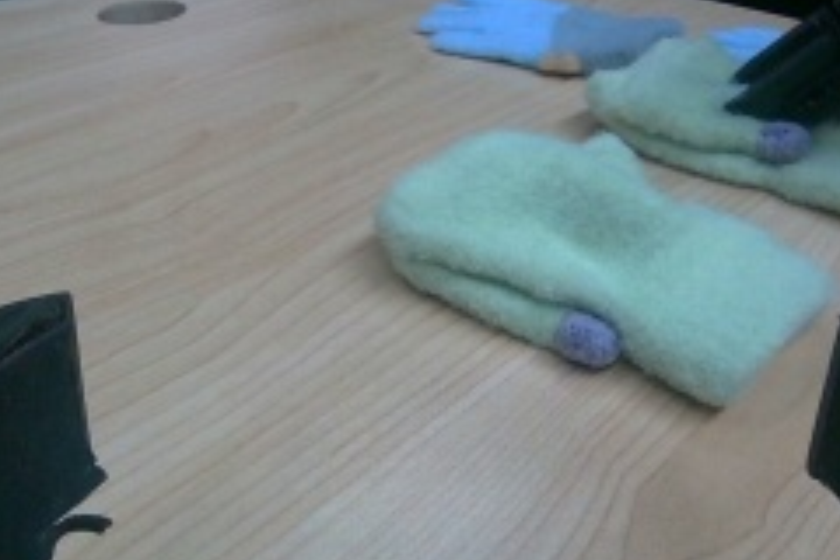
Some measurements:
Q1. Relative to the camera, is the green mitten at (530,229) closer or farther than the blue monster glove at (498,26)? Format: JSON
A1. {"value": "closer"}

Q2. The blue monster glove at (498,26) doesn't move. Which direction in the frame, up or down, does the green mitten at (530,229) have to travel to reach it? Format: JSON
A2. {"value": "up"}

